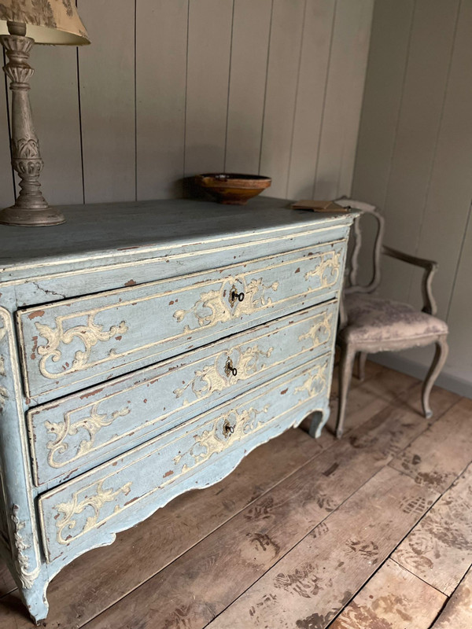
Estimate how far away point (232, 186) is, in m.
1.739
